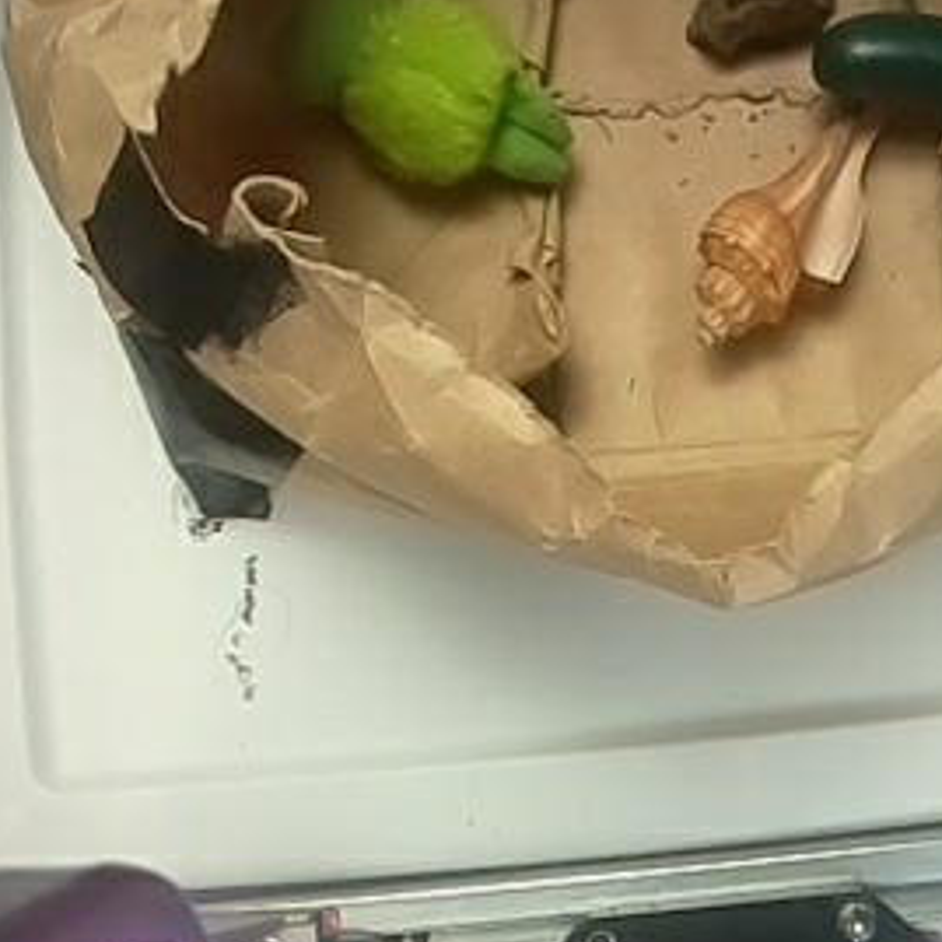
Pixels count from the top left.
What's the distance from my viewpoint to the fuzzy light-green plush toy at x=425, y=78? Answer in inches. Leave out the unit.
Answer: 10.5
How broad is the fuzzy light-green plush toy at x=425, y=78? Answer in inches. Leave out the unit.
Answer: 1.7
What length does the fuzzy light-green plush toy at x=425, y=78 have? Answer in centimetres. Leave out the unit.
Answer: 7.4
